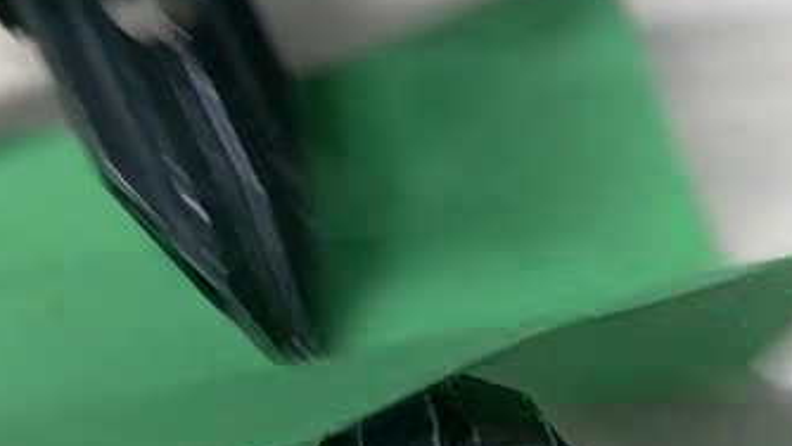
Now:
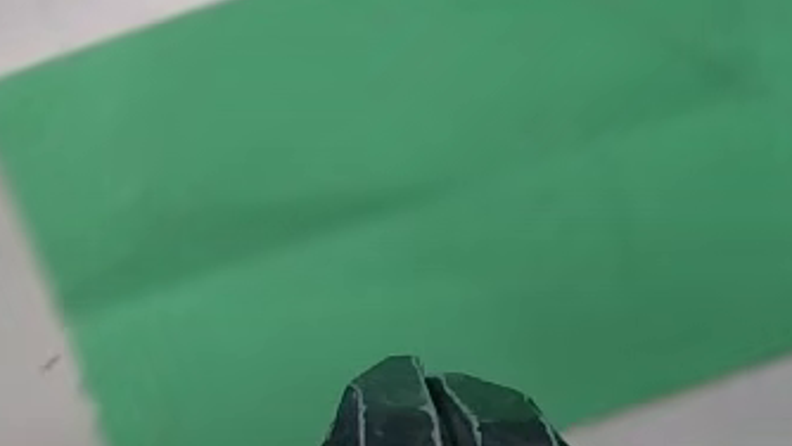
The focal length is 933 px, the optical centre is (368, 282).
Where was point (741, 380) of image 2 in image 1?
hidden
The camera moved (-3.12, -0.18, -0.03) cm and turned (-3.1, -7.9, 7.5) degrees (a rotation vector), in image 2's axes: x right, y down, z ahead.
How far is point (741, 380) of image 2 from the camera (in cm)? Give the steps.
Same point in image 1: hidden, so can't triangulate
Depth by eye ≈ 11.8 cm
